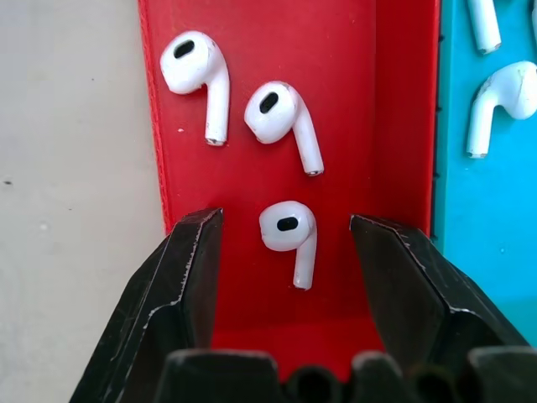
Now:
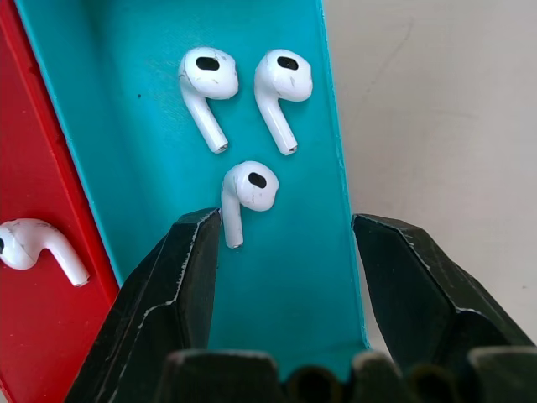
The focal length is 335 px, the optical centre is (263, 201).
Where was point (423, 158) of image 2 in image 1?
out of view
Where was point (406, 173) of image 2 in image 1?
out of view
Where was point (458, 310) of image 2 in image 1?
on the gripper
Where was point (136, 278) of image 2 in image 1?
on the gripper
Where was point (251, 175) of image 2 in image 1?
moved
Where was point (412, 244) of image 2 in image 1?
on the gripper
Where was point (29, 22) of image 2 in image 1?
out of view
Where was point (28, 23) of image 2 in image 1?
out of view
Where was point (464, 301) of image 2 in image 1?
on the gripper
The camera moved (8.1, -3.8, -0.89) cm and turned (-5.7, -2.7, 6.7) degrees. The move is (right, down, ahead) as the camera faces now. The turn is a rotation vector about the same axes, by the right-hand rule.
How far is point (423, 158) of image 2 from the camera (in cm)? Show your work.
Same point in image 1: out of view, so can't triangulate
Depth by eye ≈ 12.0 cm
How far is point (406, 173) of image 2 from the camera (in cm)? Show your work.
Same point in image 1: out of view, so can't triangulate
Depth by eye ≈ 12.0 cm
